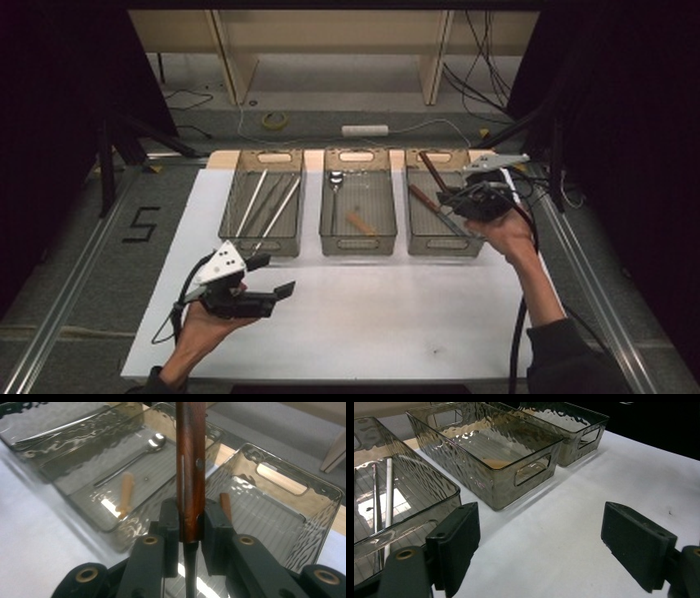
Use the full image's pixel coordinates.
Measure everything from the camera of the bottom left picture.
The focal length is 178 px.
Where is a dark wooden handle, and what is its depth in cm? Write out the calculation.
Pixel: (190, 463)
Edges: (176, 472), (205, 472)
Apparent size = 205 − 176 = 29 px
Physical size ≈ 1.4 cm
Distance = focal length × physical size / apparent size = 178 × 1.4 / 29 = 8.6 cm
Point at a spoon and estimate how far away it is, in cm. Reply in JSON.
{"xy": [156, 442], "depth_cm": 36.9}
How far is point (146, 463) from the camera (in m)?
0.359
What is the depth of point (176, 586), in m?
0.227
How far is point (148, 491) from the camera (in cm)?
31.9
